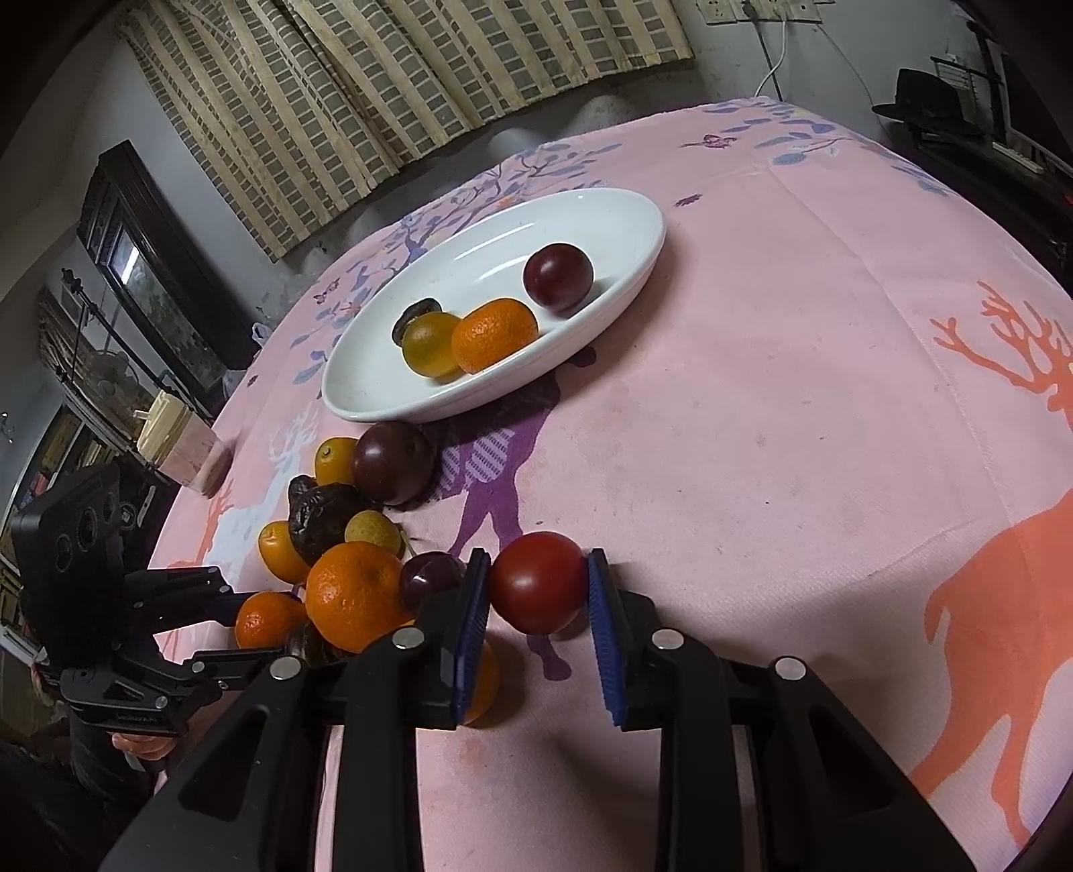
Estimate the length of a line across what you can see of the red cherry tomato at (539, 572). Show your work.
True span ~ 3.1 cm
Opposite edges: (539, 531), (539, 636)
Span in the image = 636 - 531 = 105 px
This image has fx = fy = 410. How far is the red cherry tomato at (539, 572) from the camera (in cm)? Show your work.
Distance from the camera = focal length * true span / span in the image = 410 * 3.1 / 105 = 12.1 cm
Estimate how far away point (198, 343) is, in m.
1.249
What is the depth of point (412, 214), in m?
0.654
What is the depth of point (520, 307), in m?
0.190
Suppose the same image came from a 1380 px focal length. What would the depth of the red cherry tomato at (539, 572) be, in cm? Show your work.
Distance from the camera = focal length * true span / span in the image = 1380 * 3.1 / 105 = 40.7 cm
